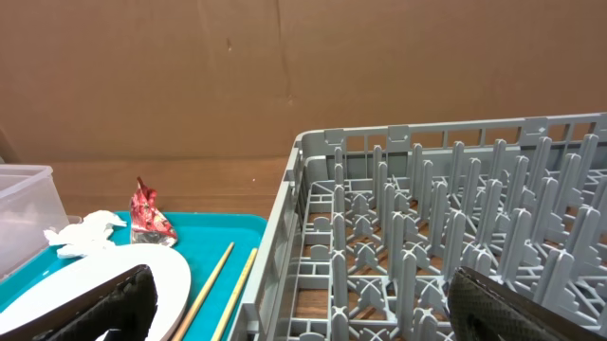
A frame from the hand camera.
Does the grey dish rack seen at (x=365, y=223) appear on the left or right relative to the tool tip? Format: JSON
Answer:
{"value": "right"}
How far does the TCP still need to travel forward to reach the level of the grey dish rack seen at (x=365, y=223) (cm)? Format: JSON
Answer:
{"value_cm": 24.1}
